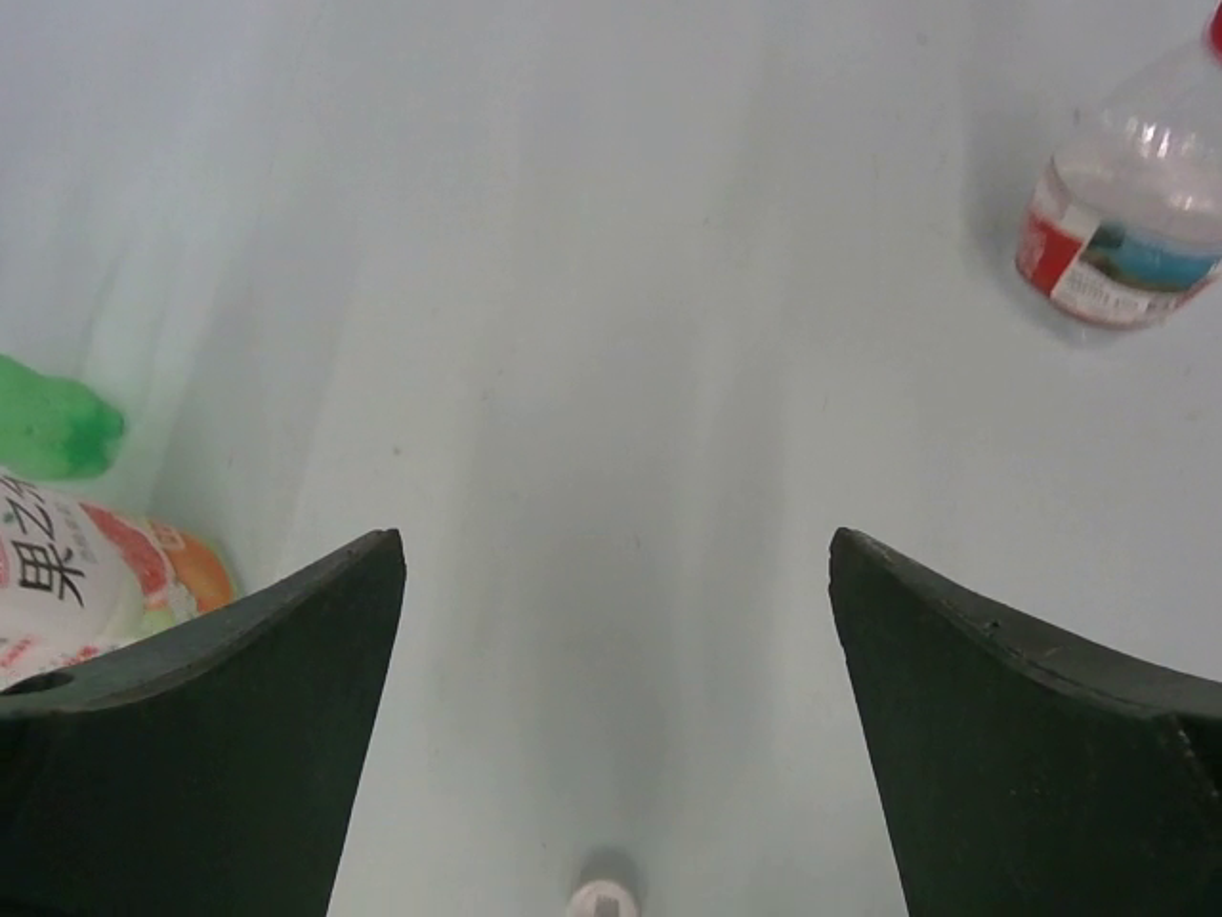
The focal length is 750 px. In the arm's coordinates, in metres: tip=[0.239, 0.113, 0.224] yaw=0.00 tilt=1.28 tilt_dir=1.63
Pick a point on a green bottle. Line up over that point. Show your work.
Green bottle: at (62, 434)
Spot straight below the gripper: (718, 670)
Gap right in the image ≈ -0.346 m
Gap up in the image ≈ 0.128 m
Image right, in the arm's axes = (cos(yaw), sin(yaw)) = (cos(0.00), sin(0.00)) = (1.000, 0.000)
Image up, in the arm's axes = (-sin(yaw), cos(yaw)) = (0.000, 1.000)
Move = gap right * image right + gap up * image up = -0.346 * (1.000, 0.000) + 0.128 * (0.000, 1.000) = (-0.346, 0.128) m
Target = tip + move = (0.239, 0.113) + (-0.346, 0.128) = (-0.107, 0.241) m
Distance to move = sqrt((-0.346)^2 + 0.128^2) = 0.369 m
Already lined up (within 0.02 m)? 0.369 >= 0.02, so no
